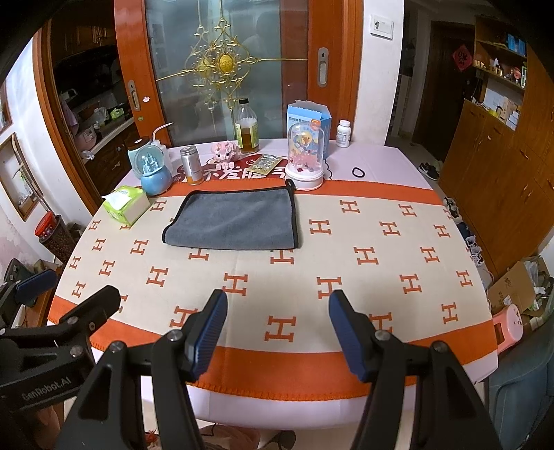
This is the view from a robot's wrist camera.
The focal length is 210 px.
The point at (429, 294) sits 13.5 inches from the camera.
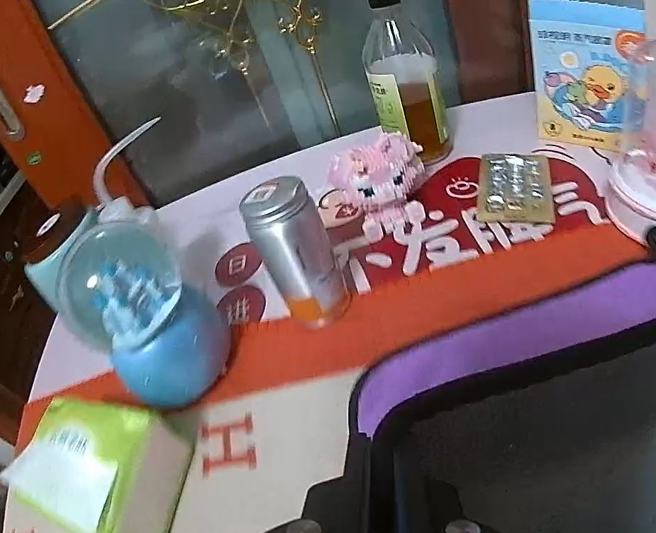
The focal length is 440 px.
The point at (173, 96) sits 22.1 inches from the camera.
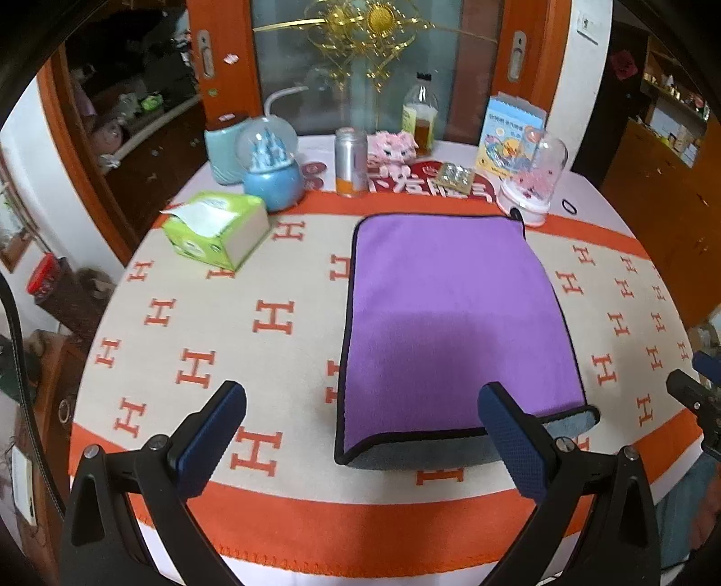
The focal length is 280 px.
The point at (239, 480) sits 8.1 inches from the camera.
